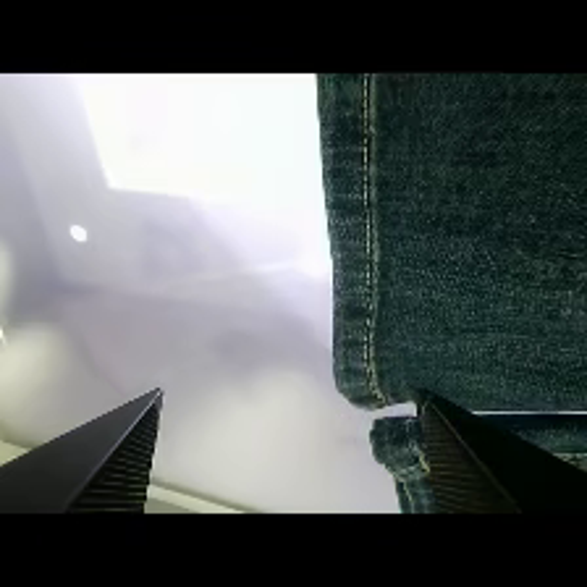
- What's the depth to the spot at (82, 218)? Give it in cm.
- 29.1 centimetres.
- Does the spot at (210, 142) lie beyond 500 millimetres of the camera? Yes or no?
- No.
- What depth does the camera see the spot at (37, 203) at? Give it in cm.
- 30.0 centimetres.
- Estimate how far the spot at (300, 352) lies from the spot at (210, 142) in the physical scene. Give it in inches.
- 3.9 inches.
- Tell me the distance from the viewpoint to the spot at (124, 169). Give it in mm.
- 262 millimetres.
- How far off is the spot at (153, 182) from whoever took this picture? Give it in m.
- 0.259 metres.
